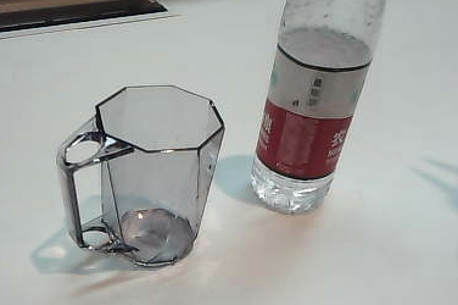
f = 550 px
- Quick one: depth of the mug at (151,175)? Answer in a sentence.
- The distance from the camera to the mug at (151,175) is 33.0 centimetres.
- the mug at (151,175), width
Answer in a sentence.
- The real-world width of the mug at (151,175) is close to 9.8 centimetres.
